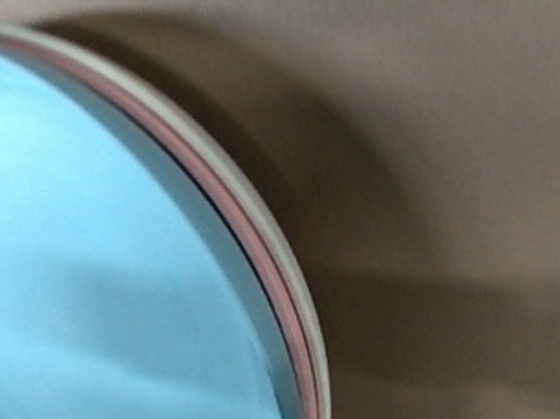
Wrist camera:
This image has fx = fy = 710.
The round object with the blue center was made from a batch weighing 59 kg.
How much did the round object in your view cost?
I can't tell from a photo.
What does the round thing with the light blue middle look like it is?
It looks like a plate or a shallow dish, only partly in view.
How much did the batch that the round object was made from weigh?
The batch weighed 59 kg.
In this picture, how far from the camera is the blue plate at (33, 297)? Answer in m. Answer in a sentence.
The camera is 0.219 m from the blue plate at (33, 297).
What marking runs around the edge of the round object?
Thin curved bands, including a pinkish one and a dark line, follow its edge.
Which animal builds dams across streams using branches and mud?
Beavers build dams from branches and mud.
